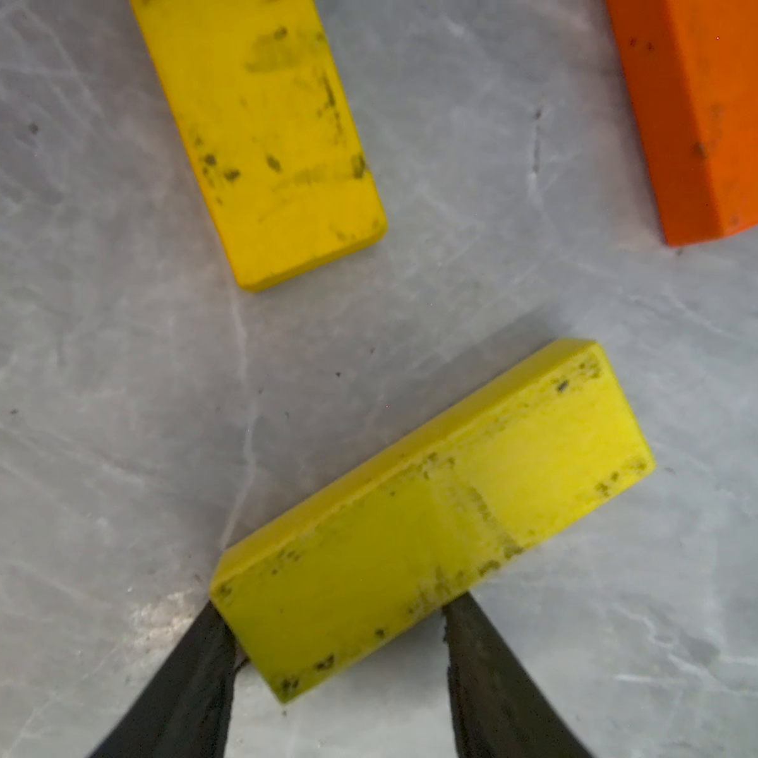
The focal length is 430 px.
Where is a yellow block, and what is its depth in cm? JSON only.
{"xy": [488, 480], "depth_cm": 8.4}
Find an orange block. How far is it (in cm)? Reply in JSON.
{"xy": [728, 69], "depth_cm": 8.0}
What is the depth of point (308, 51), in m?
0.074
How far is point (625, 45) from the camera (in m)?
0.089
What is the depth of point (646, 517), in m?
0.103
